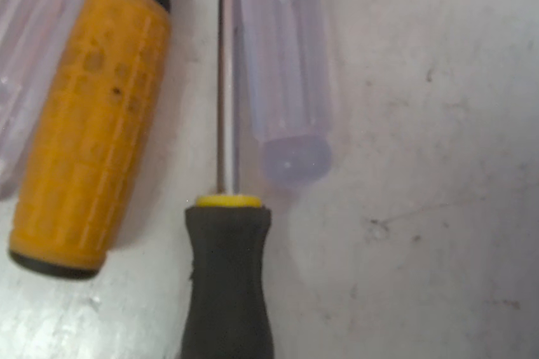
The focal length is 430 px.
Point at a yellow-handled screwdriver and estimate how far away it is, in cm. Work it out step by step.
Pixel: (96, 119)
Endpoints: (79, 14), (168, 40)
Size in the image = sqrt((168 - 79)**2 + (40 - 14)**2) = 93 px
Actual size ~ 1.8 cm
Depth = focal length * actual size / size in the image = 430 * 1.8 / 93 = 8.3 cm
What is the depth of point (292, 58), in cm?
10.0
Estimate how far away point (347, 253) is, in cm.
9.8
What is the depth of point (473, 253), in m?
0.097
